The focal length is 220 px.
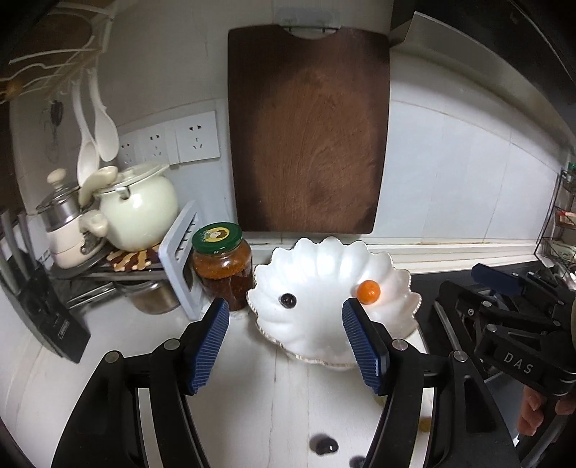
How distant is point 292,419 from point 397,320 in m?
0.228

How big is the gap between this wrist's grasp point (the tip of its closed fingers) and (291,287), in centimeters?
29.2

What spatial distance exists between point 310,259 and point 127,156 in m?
0.462

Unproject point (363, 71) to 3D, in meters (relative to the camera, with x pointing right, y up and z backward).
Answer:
(0.125, 0.277, -0.259)

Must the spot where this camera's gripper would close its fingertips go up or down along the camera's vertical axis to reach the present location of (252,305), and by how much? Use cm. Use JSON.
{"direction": "down", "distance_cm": 5.6}

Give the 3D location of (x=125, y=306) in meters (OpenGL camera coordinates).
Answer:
(-0.359, -0.138, -0.388)

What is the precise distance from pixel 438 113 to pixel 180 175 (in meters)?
0.537

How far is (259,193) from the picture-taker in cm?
39.1

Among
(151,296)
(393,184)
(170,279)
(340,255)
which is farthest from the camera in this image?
(340,255)

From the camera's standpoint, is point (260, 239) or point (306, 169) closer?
point (306, 169)

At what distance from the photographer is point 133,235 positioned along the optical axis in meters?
0.295

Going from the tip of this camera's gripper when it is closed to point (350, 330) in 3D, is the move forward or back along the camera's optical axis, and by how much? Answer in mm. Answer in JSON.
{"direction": "back", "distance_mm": 31}

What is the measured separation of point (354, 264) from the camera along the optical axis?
0.447m

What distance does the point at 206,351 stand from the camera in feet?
0.262

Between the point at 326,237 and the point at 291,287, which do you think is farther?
the point at 326,237

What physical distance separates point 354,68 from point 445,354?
499 mm

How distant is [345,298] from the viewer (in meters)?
0.400

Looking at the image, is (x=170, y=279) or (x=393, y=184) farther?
(x=393, y=184)

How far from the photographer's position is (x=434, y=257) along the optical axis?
48.0 cm

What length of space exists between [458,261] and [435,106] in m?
0.411

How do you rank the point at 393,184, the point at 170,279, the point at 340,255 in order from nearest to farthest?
the point at 170,279 < the point at 393,184 < the point at 340,255

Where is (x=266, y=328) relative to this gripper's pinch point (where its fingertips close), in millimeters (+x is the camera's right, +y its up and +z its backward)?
(-26, -84, -166)

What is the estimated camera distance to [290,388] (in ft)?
0.883

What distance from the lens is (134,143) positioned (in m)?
0.349

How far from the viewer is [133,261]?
30.6cm

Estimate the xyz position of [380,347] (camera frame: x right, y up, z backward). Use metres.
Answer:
(0.036, -0.040, -0.073)

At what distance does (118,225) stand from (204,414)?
31.0cm
